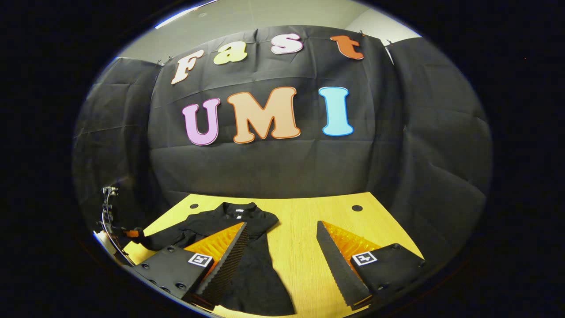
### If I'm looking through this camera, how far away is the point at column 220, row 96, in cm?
~66.2 centimeters

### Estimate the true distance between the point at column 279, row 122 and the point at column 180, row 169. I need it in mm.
~700 millimeters

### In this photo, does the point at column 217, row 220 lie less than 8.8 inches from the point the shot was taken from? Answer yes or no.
No

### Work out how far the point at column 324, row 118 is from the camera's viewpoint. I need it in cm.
~66.9 centimeters

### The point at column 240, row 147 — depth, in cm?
~74.6 centimeters

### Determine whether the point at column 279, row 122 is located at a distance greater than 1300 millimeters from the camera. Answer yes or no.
No

